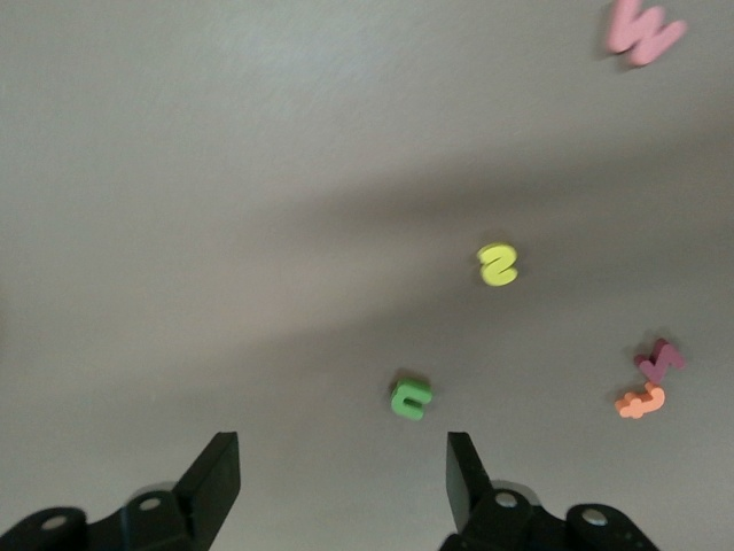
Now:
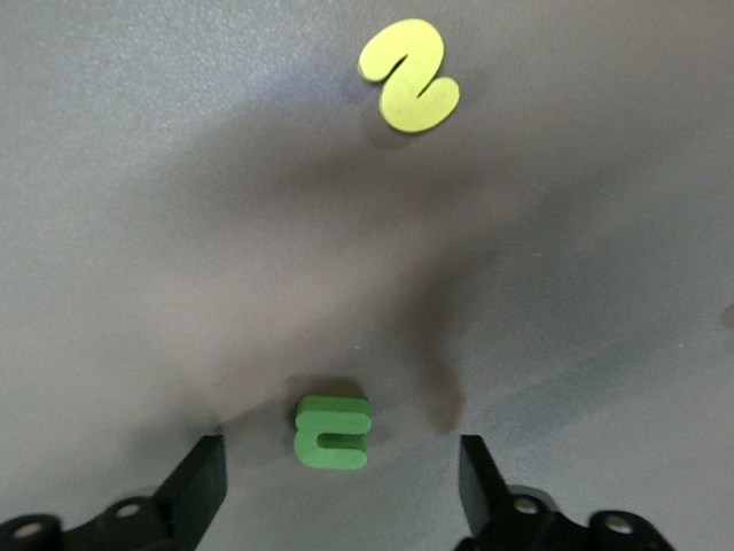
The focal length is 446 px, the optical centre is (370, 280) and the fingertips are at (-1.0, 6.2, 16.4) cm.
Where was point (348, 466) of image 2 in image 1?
[412, 417]
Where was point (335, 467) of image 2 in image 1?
[406, 416]
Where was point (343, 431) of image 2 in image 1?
[417, 399]
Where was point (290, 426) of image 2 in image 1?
[390, 391]
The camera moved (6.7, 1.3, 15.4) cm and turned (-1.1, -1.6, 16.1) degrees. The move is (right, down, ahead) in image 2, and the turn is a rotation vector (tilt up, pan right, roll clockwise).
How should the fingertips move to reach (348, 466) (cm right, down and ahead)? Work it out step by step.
Match in image 1: (412, 417)
Lens distortion: small
With the camera's turn undone = (412, 417) rotated by (1.1, 1.6, -16.1) degrees = (459, 390)
Parallax in x = 459 - 348 = 111 px
Pixels from centre = 459 - 370 = 89 px
Depth = (focal length * move right - pixels from centre * move ahead) / parallax = (446 * 6.7 - 89 * 15.4) / 111 = (2988.2 - 1370.6) / 111 = 1617.6 / 111 = 14.6 cm
Right of the camera = (x - centre x) * depth / focal length = (348 - 370) * 14.6 / 446 = -0.7 cm
Down from the camera = (y - centre y) * depth / focal length = (466 - 280) * 14.6 / 446 = 6.1 cm
Offset = (right, down, depth) - fingertips = (-0.7, 6.1, 14.6) - (-1.0, 6.2, 16.4) = (0.3, -0.1, -1.8) cm
Between the fingers? yes
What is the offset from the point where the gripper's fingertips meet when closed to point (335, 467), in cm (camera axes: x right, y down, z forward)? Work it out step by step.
Match in image 1: (406, 416)
Lens distortion: small
With the camera's turn undone = (406, 416) rotated by (1.1, 1.6, -16.1) degrees = (453, 390)
Parallax in x = 453 - 335 = 118 px
Pixels from centre = 453 - 370 = 83 px
Depth = (focal length * move right - pixels from centre * move ahead) / parallax = (446 * 6.7 - 83 * 15.4) / 118 = (2988.2 - 1278.2) / 118 = 1710 / 118 = 14.5 cm
Right of the camera = (x - centre x) * depth / focal length = (335 - 370) * 14.5 / 446 = -1.1 cm
Down from the camera = (y - centre y) * depth / focal length = (467 - 280) * 14.5 / 446 = 6.1 cm
Offset = (right, down, depth) - fingertips = (-1.1, 6.1, 14.5) - (-1.0, 6.2, 16.4) = (-0.1, -0.1, -1.9) cm
Between the fingers? yes
